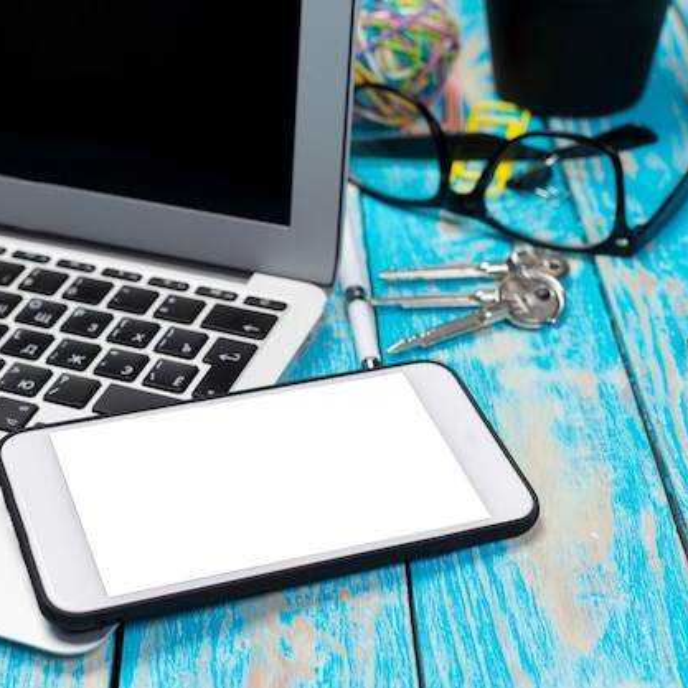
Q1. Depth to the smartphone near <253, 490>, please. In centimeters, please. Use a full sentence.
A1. The distance between the lens and the smartphone near <253, 490> is 45.4 cm.

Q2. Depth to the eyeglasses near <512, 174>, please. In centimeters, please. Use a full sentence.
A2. The distance between the lens and the eyeglasses near <512, 174> is 62.4 cm.

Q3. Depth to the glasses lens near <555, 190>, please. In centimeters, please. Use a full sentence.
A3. The distance between the lens and the glasses lens near <555, 190> is 62.1 cm.

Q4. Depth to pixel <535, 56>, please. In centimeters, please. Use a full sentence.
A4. The distance between the lens and pixel <535, 56> is 64.9 cm.

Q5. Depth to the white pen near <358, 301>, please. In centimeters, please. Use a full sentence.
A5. The distance between the lens and the white pen near <358, 301> is 54.4 cm.

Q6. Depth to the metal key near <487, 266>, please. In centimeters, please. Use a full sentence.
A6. The distance between the lens and the metal key near <487, 266> is 56.4 cm.

